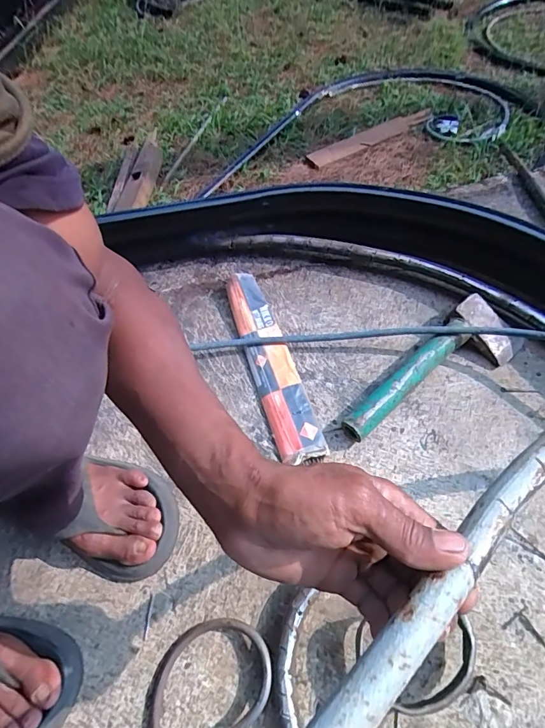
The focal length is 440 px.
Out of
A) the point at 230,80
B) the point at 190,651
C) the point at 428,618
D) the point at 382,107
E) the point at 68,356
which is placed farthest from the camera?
the point at 230,80

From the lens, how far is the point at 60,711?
1.301 feet

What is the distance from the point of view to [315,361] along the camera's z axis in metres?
0.60

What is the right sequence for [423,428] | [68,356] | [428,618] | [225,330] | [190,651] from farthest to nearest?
[225,330]
[423,428]
[190,651]
[428,618]
[68,356]

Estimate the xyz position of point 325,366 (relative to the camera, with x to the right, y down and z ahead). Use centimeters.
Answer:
(7.2, 0.4, 59.2)

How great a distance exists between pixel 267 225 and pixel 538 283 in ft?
1.28

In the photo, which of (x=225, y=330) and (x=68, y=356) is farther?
(x=225, y=330)

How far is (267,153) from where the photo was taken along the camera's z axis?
1.70m

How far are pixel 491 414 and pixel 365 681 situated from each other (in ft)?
1.40

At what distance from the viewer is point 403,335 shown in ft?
1.97

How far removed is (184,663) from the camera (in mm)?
425

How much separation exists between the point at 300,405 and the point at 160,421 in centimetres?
28.7

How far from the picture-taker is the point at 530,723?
0.38 metres

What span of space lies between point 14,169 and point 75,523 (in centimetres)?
36.1

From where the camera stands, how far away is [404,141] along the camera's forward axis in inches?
67.81

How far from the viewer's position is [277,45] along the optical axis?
2.42 m

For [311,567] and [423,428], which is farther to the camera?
[423,428]

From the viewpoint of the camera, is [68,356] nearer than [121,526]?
Yes

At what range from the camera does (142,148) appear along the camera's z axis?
1.82 metres

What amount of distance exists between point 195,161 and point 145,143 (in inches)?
11.14

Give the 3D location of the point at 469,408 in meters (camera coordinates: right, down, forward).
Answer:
(0.245, 0.056, 0.544)

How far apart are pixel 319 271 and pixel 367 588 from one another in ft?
1.67

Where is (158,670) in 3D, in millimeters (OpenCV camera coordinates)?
(-111, 297, 424)
